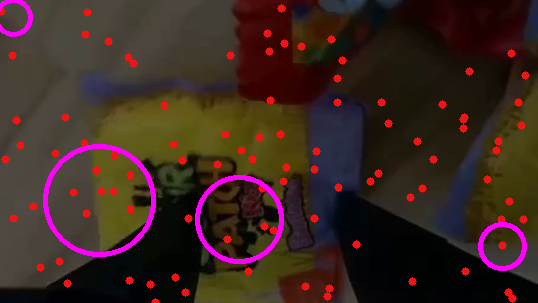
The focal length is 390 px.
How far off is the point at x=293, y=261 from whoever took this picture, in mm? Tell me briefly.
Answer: The depth at the point at x=293, y=261 is 107mm.
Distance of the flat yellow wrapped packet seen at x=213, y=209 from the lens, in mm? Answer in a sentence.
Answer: The flat yellow wrapped packet seen at x=213, y=209 sits 101mm from the camera.
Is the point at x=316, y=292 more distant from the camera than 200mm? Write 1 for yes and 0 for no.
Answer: 0
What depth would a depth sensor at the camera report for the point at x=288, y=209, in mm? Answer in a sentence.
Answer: The distance from the camera to the point at x=288, y=209 comes out to 102mm.
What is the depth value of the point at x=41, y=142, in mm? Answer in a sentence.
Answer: The z-distance from the camera to the point at x=41, y=142 is 114mm.
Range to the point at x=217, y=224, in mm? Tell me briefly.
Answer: The depth of the point at x=217, y=224 is 103mm.
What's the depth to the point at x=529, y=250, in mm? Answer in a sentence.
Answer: The z-distance from the camera to the point at x=529, y=250 is 116mm.
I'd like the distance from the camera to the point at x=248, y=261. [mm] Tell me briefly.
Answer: The point at x=248, y=261 sits 107mm from the camera.
